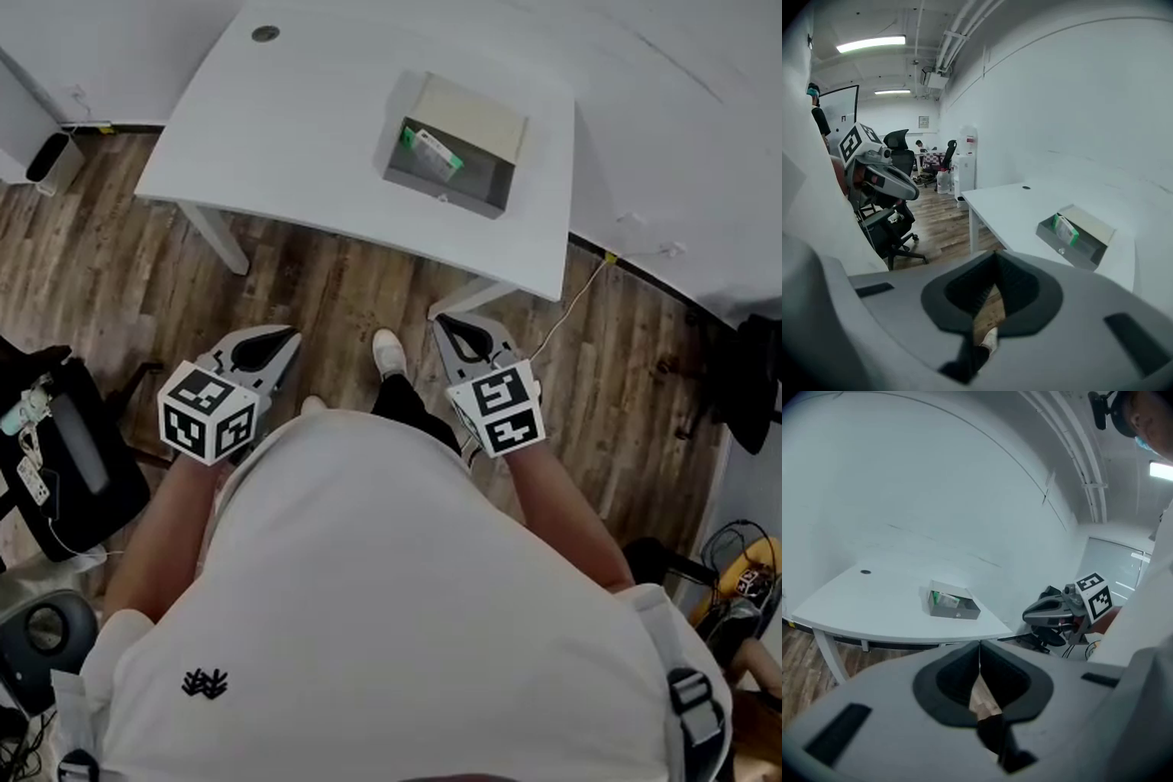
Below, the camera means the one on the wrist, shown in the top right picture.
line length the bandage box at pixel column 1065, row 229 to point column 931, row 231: 58.6 inches
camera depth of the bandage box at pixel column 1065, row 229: 12.7 inches
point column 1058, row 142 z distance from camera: 25.2 inches
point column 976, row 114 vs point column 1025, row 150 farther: point column 976, row 114
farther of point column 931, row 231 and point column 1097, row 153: point column 931, row 231
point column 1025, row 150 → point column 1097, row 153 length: 23.4 inches
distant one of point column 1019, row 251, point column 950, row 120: point column 950, row 120
